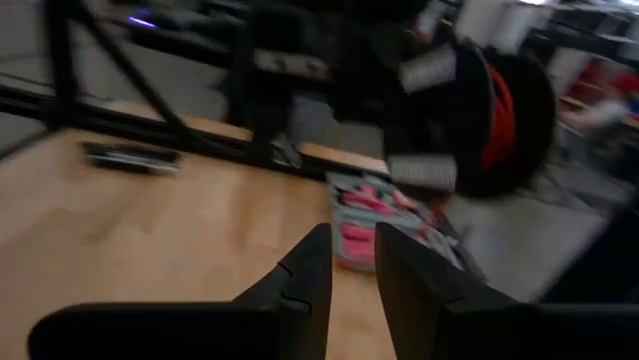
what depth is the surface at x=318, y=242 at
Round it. 9 centimetres
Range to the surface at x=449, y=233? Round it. 60 centimetres
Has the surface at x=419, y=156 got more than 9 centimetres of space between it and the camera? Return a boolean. True
